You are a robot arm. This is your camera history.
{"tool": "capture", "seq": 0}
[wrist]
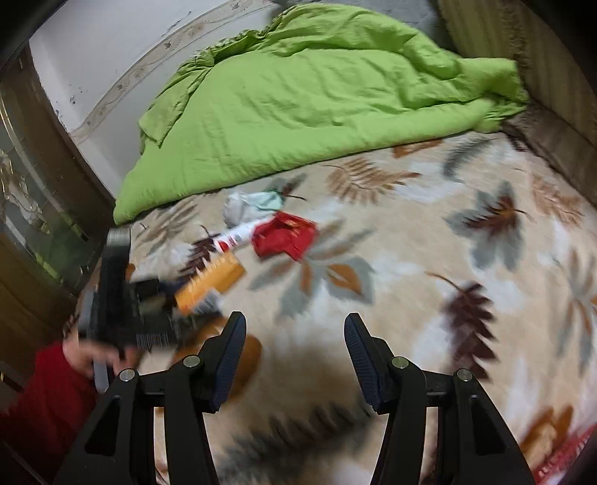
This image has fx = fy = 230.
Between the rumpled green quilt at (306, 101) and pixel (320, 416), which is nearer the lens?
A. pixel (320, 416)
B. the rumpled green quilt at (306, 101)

A

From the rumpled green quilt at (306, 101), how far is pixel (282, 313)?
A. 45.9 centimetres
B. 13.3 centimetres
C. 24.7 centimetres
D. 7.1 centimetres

A

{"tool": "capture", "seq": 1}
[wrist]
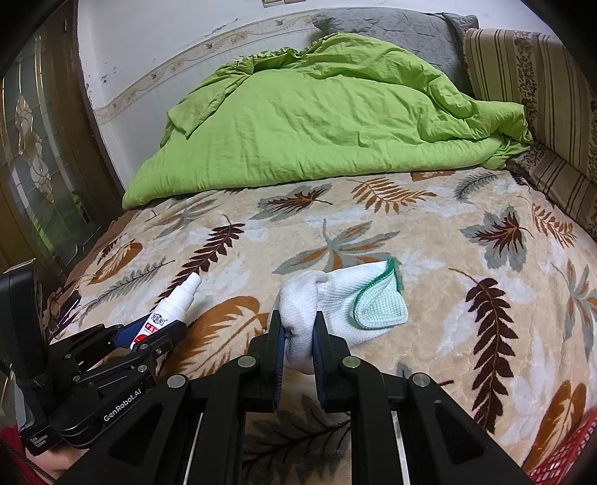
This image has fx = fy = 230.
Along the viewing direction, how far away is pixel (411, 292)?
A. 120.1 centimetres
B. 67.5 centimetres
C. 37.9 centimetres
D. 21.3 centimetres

D

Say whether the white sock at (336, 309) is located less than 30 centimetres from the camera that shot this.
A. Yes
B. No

A

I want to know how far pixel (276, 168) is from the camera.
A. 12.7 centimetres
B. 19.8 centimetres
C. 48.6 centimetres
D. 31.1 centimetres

C

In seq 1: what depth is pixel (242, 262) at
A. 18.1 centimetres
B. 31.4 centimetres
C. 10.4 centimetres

B

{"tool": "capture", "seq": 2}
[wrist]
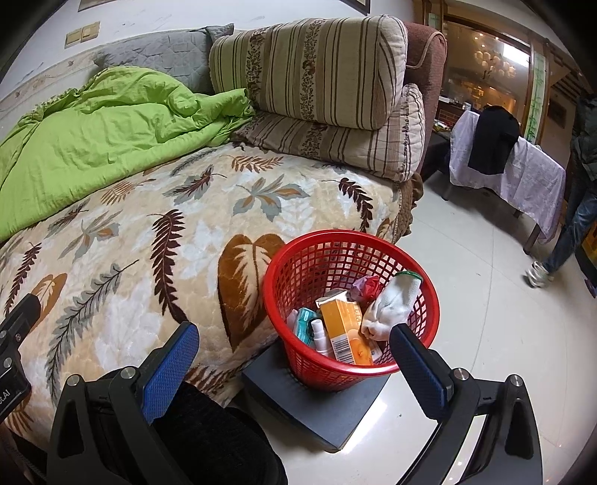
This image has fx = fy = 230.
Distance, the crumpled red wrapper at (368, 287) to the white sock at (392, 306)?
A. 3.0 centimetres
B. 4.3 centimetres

B

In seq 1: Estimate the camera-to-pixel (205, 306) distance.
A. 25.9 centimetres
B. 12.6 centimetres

A

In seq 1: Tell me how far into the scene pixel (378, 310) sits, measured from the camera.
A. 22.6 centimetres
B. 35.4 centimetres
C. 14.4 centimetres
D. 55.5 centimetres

C

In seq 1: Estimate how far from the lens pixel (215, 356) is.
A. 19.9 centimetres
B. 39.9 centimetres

A

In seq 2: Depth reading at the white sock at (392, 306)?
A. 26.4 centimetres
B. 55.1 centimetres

A

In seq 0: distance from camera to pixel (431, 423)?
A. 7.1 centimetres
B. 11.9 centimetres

B

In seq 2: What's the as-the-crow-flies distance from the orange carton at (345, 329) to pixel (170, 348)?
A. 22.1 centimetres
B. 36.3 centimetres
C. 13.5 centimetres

A

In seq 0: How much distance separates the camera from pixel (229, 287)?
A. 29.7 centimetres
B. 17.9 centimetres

A

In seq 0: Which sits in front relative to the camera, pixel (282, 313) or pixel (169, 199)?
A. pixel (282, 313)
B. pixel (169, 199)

A

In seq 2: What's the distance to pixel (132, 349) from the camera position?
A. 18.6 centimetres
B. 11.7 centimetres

A

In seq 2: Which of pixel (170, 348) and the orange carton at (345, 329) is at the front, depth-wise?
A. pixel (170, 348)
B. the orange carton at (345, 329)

A

